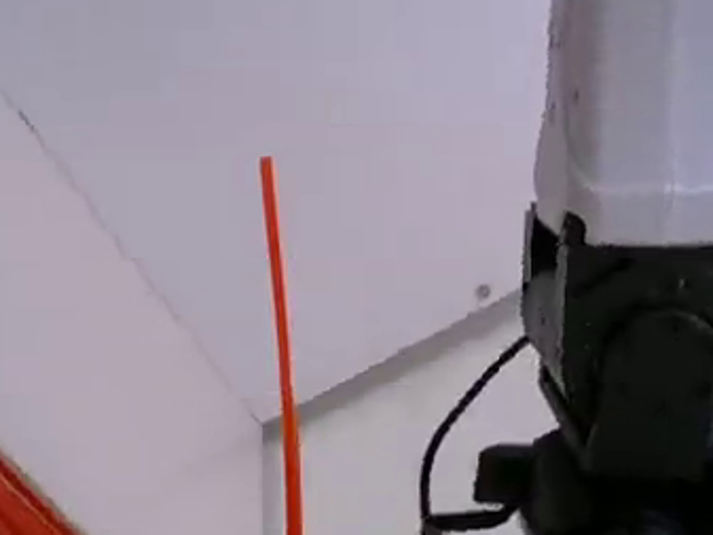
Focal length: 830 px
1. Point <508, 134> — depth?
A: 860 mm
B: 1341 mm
A
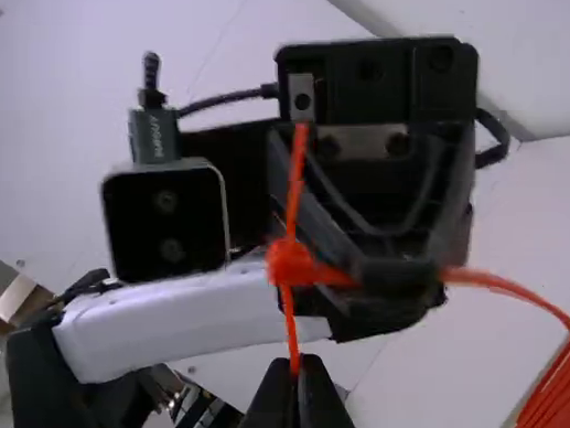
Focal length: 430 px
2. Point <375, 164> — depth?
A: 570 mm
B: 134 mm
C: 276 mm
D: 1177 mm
B
